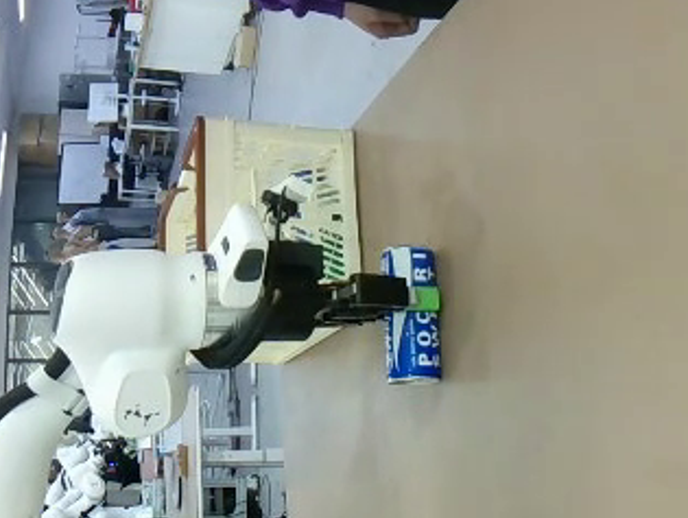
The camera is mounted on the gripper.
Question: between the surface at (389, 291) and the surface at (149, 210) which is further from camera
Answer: The surface at (149, 210).

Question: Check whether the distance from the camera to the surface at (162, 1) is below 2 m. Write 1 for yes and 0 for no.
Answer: 0

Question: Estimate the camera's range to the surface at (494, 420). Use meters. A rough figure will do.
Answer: 0.7 m.

